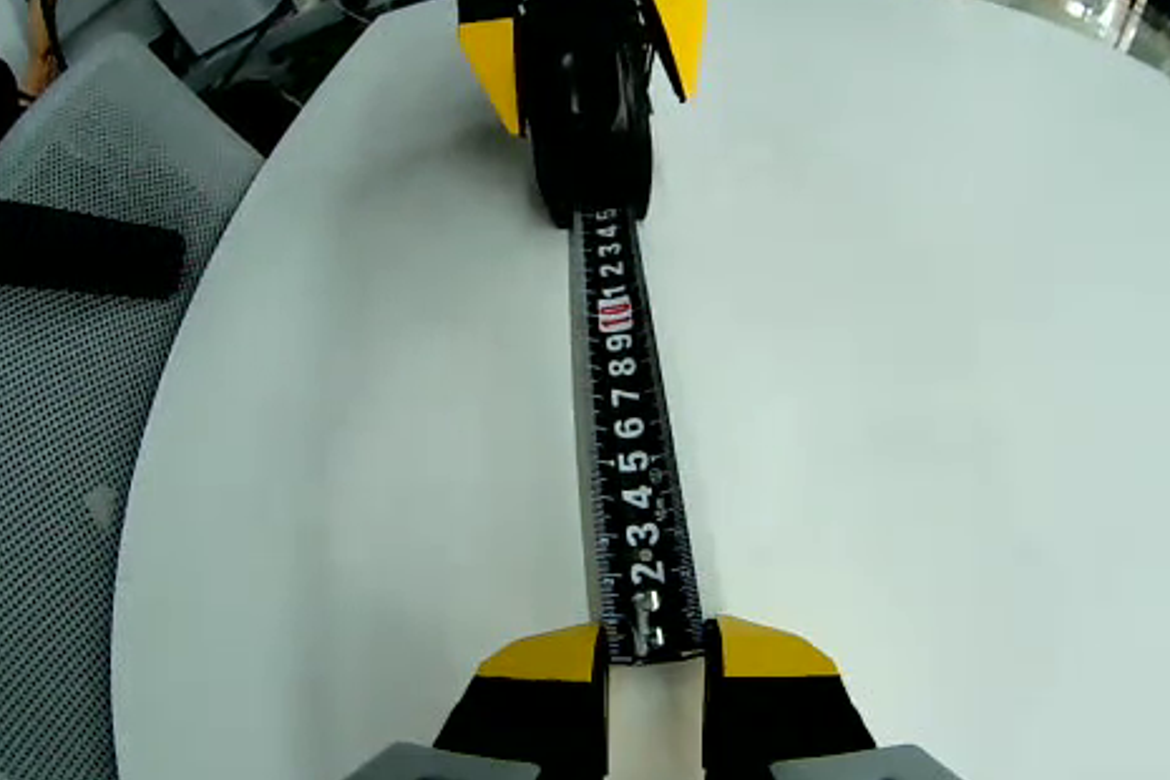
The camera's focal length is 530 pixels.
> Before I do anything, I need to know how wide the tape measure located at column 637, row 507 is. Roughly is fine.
23 mm or so.
